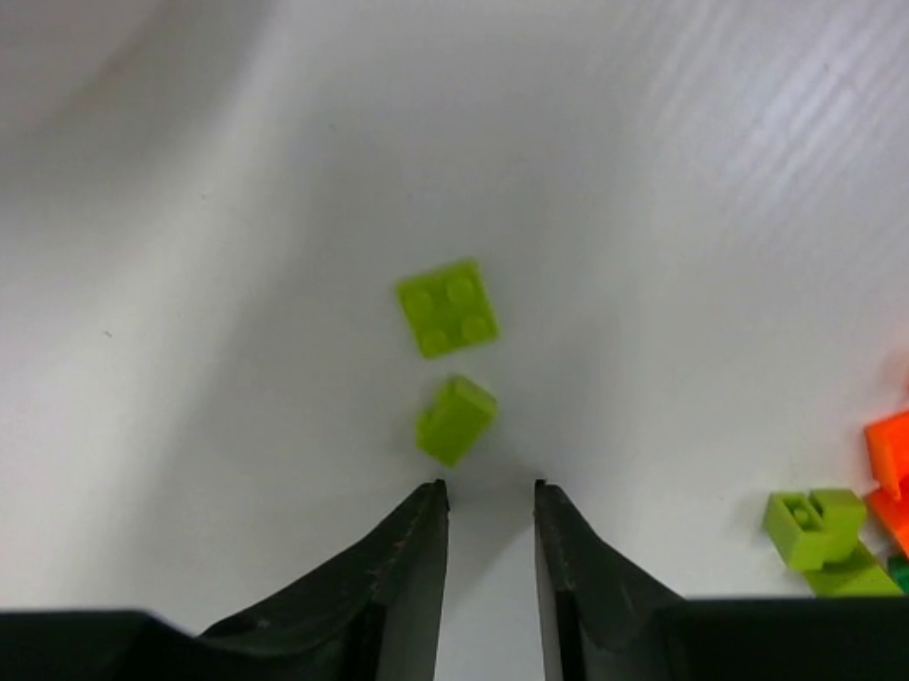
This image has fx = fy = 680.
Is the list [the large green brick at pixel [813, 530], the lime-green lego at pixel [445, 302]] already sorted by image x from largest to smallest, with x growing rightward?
yes
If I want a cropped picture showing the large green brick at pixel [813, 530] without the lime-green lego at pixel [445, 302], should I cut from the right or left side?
left
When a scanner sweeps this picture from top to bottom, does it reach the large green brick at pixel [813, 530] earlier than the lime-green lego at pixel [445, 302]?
no
